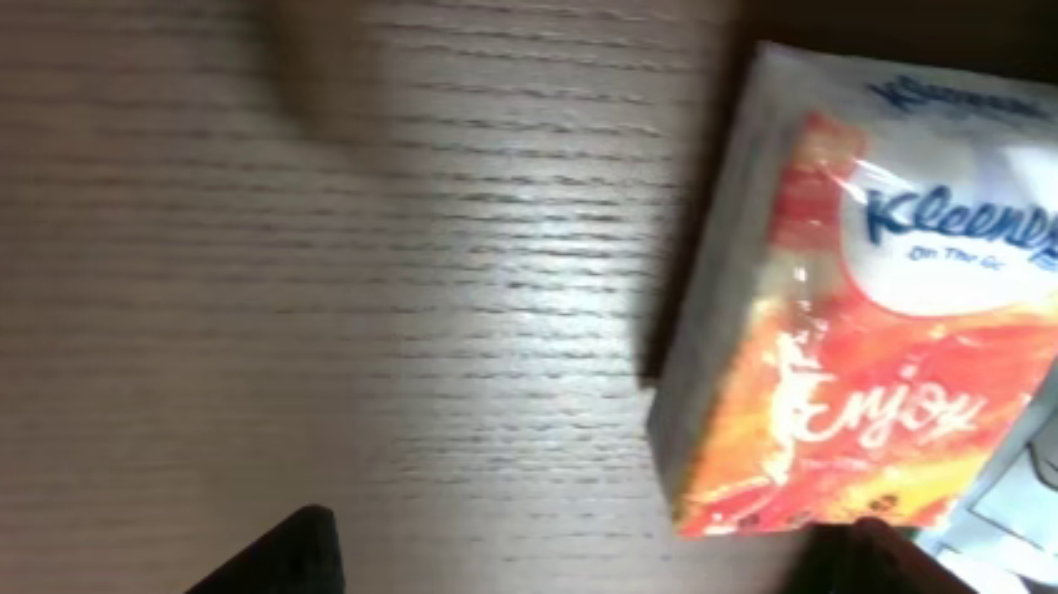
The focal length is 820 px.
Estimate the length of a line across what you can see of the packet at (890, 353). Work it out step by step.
Actual size ≈ 6.9 cm
Edges: (841, 522), (973, 75)
Size in the image = √((973 - 841)² + (522 - 75)²) = 466 px
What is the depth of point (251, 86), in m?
0.109
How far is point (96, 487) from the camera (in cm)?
14.9
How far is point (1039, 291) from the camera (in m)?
0.103
